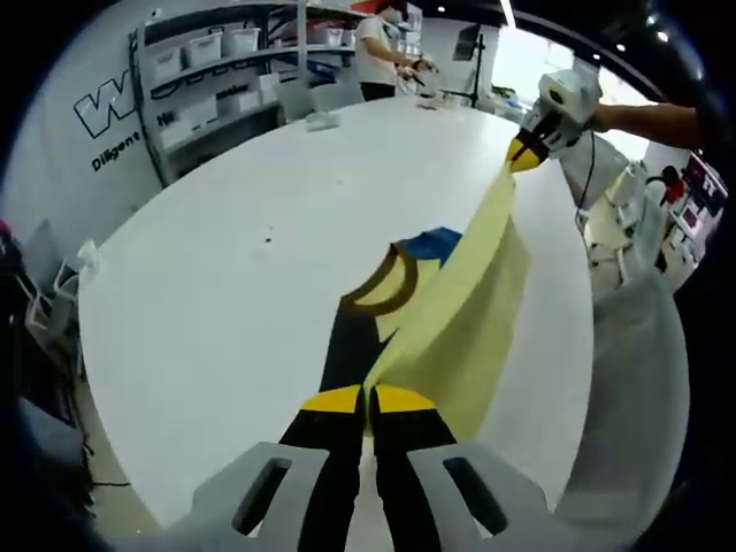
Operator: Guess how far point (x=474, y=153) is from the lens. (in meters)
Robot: Looks like 0.718 m.
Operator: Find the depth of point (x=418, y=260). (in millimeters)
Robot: Roughly 369 mm from the viewpoint.
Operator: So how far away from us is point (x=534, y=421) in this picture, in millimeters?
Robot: 211 mm from the camera.
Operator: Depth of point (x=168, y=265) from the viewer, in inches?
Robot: Around 13.9 in.
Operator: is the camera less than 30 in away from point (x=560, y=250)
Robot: Yes.
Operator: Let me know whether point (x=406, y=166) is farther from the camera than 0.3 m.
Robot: Yes.
